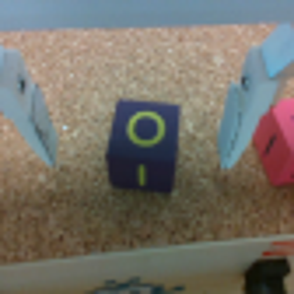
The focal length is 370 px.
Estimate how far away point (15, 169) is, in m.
0.21
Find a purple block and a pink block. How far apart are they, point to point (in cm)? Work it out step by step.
Purple block: pixel (141, 152), depth ≈ 17.7 cm
Pink block: pixel (274, 134), depth ≈ 19.1 cm
Difference across the image ≈ 6.9 cm
Depth difference = 19.1 - 17.7 = 1.4 cm
Distance = √(difference across the image² + depth difference²) = √(6.9² + 1.4²) = 7.0 cm
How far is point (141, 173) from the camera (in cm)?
18.6
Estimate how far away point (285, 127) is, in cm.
18.4
